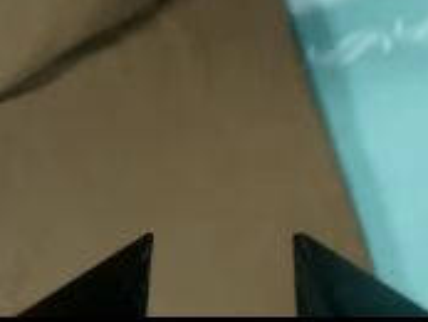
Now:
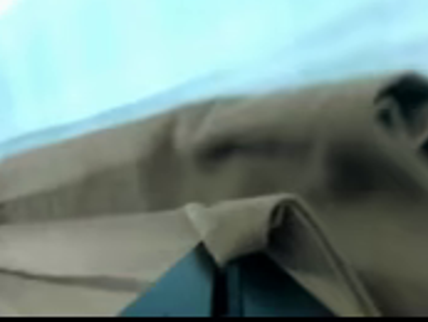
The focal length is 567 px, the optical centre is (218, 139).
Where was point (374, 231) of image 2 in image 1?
out of view
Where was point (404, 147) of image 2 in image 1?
out of view
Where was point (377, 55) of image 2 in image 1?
out of view
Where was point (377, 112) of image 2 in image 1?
out of view
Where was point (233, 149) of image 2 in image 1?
out of view
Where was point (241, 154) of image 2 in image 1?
out of view
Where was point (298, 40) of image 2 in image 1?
out of view
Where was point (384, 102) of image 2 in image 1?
out of view
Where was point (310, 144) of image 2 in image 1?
out of view
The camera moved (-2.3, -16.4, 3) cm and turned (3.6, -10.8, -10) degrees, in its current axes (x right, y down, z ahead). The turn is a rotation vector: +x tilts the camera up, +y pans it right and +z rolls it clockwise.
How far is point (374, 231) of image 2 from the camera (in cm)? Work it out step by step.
In image 1: out of view, so can't triangulate
Depth ~ 19.6 cm
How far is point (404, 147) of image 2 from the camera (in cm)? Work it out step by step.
In image 1: out of view, so can't triangulate
Depth ~ 18.3 cm
